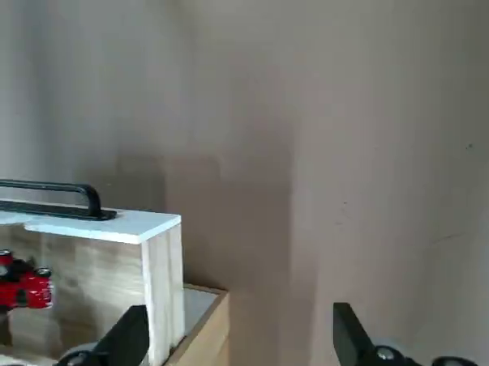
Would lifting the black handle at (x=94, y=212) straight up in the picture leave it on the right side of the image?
no
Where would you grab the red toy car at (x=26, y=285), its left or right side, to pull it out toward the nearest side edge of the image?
left
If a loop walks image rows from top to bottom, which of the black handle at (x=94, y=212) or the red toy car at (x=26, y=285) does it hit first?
the black handle
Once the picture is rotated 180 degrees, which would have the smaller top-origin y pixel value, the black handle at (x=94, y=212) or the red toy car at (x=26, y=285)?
the red toy car
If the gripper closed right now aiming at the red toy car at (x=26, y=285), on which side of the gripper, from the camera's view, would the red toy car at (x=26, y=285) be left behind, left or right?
left
